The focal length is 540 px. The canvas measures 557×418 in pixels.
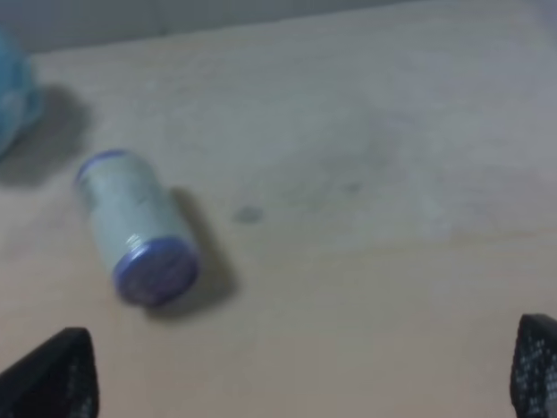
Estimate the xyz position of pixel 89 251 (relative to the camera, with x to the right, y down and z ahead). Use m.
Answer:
(-0.159, 0.035, 0.463)

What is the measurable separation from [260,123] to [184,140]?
0.257 feet

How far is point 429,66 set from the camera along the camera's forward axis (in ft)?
1.960

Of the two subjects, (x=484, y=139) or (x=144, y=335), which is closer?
(x=144, y=335)

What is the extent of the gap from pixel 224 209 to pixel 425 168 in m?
0.185

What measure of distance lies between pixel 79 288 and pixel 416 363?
10.41 inches

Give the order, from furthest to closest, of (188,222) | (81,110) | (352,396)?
(81,110)
(188,222)
(352,396)

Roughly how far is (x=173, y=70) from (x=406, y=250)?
35.1 centimetres

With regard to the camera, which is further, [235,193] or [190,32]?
[190,32]

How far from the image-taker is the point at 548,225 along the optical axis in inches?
17.43

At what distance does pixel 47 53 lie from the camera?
666 millimetres

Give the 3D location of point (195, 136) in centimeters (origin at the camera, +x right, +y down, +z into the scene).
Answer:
(-8.4, -7.3, 54.9)

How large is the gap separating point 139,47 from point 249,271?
36.2 cm

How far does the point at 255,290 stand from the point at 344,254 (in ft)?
0.255

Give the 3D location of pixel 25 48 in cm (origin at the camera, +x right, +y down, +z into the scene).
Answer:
(-30.8, -19.5, 67.1)

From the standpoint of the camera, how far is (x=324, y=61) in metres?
0.619

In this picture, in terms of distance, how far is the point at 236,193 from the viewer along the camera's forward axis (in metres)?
0.493

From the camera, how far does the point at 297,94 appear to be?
58.3 cm

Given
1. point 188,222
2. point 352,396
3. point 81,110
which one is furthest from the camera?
point 81,110

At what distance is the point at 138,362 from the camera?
393 mm

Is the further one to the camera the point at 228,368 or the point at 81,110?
the point at 81,110

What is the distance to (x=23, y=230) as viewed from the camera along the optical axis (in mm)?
483

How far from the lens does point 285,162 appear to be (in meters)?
0.515
